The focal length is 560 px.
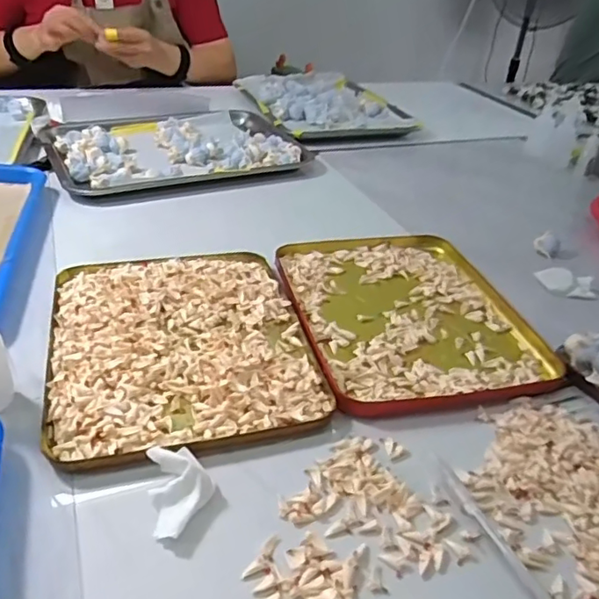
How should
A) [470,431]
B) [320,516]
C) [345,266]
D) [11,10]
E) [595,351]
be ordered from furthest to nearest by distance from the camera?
[11,10] → [345,266] → [595,351] → [470,431] → [320,516]

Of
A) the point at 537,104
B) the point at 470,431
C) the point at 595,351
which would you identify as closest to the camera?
the point at 470,431

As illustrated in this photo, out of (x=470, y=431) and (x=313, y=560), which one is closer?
(x=313, y=560)

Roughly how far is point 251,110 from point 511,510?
0.820m

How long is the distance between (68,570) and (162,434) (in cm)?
9.6

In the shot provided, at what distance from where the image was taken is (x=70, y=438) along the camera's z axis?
369 mm

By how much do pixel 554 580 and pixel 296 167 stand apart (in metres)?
0.637

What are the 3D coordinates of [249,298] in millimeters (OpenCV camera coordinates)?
(-46, -1, 515)

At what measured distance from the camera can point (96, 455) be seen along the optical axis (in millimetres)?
357

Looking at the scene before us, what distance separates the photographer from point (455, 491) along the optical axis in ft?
1.172

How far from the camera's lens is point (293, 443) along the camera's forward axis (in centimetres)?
38.3

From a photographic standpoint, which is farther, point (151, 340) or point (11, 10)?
point (11, 10)

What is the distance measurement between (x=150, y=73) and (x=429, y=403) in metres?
0.988

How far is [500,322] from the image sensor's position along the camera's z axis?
52.0cm

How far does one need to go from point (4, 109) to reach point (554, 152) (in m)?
0.910

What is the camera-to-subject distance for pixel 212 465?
0.363 m

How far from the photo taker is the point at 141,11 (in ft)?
3.615

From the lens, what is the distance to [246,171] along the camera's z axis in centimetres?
77.5

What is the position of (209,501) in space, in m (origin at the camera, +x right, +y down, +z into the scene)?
(-0.056, 0.125, 0.345)

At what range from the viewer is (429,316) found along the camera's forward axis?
52.5 cm

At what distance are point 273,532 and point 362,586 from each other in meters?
0.058

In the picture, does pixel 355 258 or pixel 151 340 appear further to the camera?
pixel 355 258

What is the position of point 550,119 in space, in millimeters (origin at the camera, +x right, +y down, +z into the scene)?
(438, -314, 974)
